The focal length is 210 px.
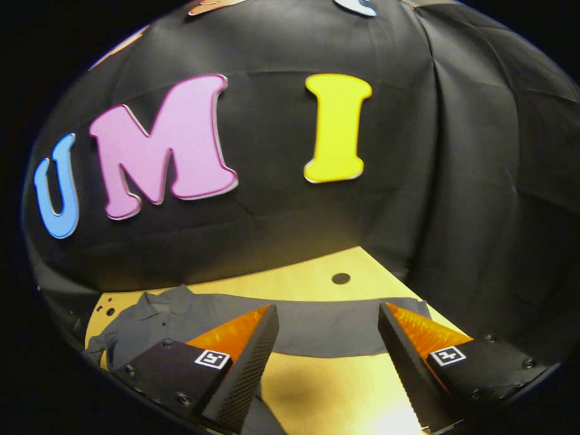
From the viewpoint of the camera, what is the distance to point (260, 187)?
1.517 feet

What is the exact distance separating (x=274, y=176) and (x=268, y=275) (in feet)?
1.091

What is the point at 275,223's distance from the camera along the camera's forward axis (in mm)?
524

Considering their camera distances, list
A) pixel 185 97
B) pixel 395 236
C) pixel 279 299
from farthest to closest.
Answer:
pixel 395 236 > pixel 279 299 > pixel 185 97

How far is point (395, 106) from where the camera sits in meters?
0.457

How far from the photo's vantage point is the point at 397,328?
3.59 inches

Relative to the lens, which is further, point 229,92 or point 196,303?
point 196,303

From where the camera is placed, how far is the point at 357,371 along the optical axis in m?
0.267

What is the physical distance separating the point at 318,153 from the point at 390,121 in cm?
26.2

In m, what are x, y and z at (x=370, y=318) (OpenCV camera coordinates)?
(0.173, 0.263, 0.386)

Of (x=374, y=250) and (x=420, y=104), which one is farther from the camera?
(x=374, y=250)

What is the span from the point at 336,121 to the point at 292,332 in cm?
56.0

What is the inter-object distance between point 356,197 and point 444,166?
34.0cm

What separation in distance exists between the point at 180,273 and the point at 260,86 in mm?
582

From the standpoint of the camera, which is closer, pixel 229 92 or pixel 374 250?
pixel 229 92

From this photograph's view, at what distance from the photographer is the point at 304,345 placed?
1.146ft

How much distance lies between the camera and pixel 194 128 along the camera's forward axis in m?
0.350

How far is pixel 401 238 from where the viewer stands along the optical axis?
26.41 inches

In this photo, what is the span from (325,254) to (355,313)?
0.263m

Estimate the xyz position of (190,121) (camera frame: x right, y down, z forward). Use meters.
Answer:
(-0.213, -0.217, 0.339)

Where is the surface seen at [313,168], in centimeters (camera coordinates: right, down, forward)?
(5.5, -13.2, 47.4)

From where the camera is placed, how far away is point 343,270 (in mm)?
574

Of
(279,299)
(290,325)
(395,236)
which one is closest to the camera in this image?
(290,325)
